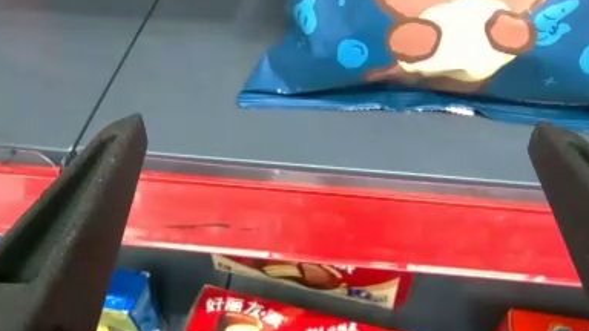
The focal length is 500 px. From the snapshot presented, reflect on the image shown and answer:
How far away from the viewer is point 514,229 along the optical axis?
0.734 feet

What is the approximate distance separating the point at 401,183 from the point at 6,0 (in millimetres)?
280

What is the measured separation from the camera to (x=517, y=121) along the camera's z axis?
0.803 feet

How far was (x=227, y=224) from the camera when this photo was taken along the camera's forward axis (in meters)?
0.24

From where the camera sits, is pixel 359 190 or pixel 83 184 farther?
pixel 359 190

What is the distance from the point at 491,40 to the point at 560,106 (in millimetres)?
68

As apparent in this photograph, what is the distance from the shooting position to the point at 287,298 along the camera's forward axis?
59.9 cm

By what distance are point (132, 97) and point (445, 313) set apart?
46.6cm

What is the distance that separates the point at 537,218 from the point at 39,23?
0.30 metres

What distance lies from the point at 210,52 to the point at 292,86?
65 mm

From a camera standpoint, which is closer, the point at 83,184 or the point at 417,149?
the point at 83,184

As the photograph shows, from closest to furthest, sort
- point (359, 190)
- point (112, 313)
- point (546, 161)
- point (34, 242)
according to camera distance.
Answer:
1. point (34, 242)
2. point (546, 161)
3. point (359, 190)
4. point (112, 313)

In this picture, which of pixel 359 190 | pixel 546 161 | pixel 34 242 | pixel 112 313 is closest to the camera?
pixel 34 242

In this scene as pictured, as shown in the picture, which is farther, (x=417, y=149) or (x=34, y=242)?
(x=417, y=149)

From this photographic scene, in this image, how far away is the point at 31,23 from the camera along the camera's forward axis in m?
0.31

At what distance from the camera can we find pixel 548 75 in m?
0.22

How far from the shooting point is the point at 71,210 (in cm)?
9.3

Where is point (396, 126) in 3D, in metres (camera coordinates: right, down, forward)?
(0.051, -0.019, 0.245)

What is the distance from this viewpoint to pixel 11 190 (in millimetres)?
249

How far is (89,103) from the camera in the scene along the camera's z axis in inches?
10.29

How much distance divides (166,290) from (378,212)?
0.44m

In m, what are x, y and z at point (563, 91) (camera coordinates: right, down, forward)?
(0.126, -0.035, 0.229)

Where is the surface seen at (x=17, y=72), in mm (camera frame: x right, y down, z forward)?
(-152, -51, 279)
